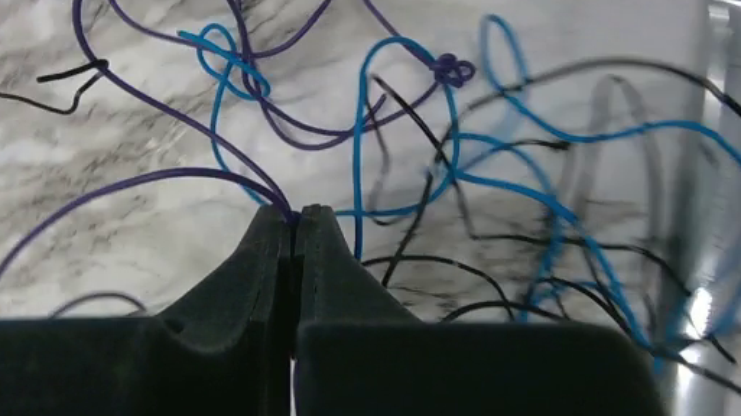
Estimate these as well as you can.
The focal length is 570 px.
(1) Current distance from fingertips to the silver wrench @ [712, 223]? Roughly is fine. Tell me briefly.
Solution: Distance is 123 mm.
